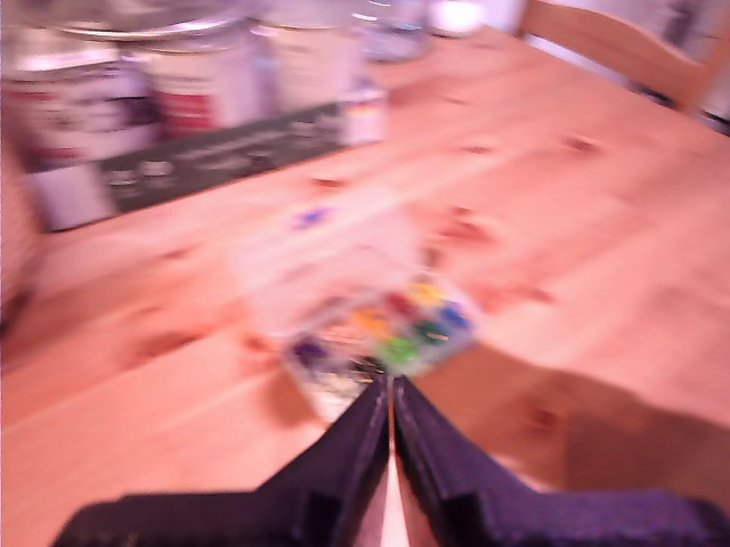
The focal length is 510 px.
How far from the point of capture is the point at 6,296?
332mm

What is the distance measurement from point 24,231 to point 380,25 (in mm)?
457

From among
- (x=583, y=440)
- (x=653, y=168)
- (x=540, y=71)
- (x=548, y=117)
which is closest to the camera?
(x=583, y=440)

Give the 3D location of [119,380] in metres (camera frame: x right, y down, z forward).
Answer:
(-0.157, 0.062, 0.320)

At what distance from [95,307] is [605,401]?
344mm

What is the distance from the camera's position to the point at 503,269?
1.315ft

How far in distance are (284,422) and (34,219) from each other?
0.244 meters

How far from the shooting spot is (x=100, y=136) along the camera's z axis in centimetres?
38.9

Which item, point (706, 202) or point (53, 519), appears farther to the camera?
point (706, 202)

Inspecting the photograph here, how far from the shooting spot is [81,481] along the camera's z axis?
0.276 m

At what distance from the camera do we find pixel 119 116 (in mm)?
388

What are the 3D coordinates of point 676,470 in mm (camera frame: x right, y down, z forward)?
(170, 107, 290)

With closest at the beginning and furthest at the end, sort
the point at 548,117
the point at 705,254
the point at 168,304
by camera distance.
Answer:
the point at 168,304 < the point at 705,254 < the point at 548,117

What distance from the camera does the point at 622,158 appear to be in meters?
0.518

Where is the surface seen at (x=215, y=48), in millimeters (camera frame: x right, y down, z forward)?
(-121, -178, 398)

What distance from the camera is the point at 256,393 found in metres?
0.317

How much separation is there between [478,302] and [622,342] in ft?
0.325

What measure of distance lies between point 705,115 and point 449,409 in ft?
1.697

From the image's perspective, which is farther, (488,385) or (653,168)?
(653,168)

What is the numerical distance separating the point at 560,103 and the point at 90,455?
572 millimetres

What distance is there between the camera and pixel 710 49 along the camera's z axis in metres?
0.583

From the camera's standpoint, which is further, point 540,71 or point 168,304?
point 540,71

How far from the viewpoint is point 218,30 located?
402mm
